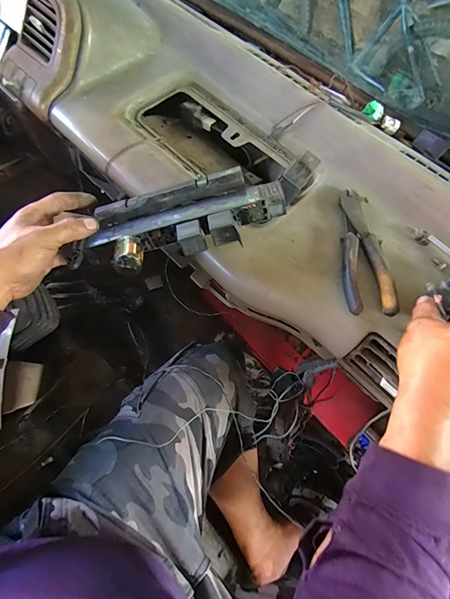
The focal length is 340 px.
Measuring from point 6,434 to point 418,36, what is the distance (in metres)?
1.881

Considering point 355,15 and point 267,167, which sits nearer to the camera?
point 267,167

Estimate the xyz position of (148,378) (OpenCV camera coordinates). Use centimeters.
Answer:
(-12.9, 13.3, 57.7)

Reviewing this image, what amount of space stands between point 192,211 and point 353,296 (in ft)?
0.680

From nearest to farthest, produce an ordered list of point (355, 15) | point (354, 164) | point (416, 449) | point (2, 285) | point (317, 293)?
point (416, 449), point (2, 285), point (317, 293), point (354, 164), point (355, 15)

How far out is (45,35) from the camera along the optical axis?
0.491 meters

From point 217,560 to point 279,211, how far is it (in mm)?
679

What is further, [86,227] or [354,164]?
[354,164]

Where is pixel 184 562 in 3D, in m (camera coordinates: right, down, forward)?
(-0.050, 0.317, 0.426)

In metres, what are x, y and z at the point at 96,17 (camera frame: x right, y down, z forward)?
(-0.184, -0.406, 0.460)

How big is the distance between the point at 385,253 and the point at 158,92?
411 millimetres

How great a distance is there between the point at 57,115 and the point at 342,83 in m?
0.451

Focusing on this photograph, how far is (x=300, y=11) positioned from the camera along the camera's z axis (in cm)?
167.0

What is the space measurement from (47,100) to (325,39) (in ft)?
5.801

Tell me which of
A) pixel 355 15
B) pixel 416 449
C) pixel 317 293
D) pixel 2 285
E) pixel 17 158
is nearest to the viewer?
pixel 416 449

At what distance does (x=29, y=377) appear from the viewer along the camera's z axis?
540 mm

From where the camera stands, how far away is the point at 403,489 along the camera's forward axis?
27.9 cm

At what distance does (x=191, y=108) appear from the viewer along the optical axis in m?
0.529

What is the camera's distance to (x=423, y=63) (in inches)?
54.61

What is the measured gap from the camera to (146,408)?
523 mm

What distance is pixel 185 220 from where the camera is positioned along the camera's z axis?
38.8 cm

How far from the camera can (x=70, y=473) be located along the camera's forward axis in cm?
47.5

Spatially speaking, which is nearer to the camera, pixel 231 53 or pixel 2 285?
pixel 2 285
